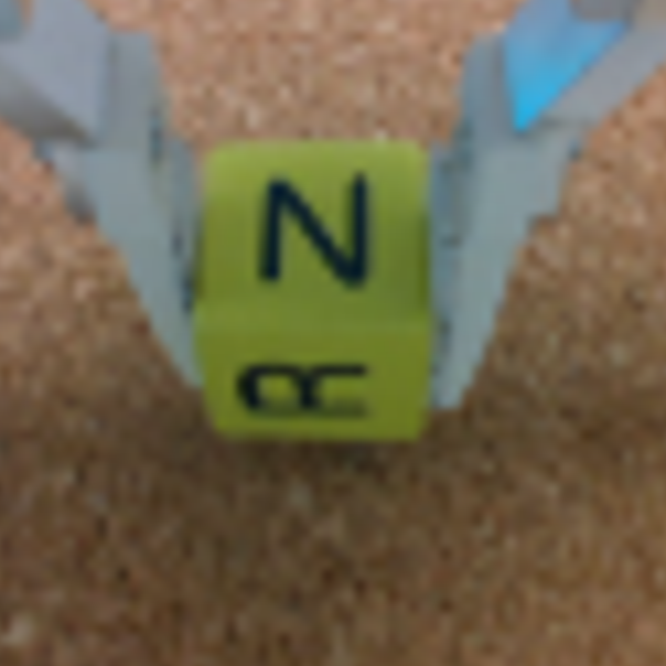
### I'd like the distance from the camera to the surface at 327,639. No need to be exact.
0.18 metres

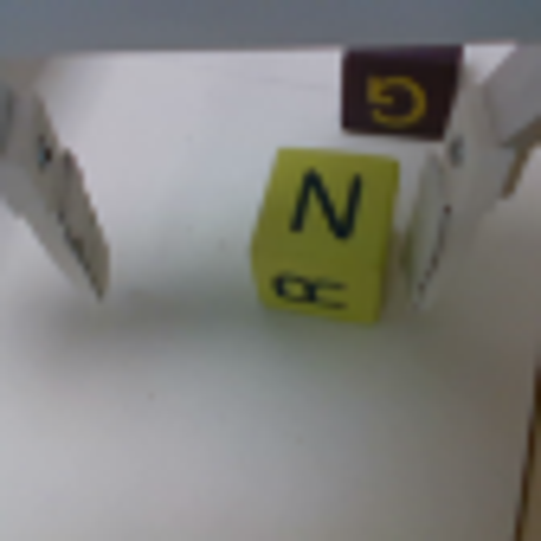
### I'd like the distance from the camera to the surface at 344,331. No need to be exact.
0.18 metres

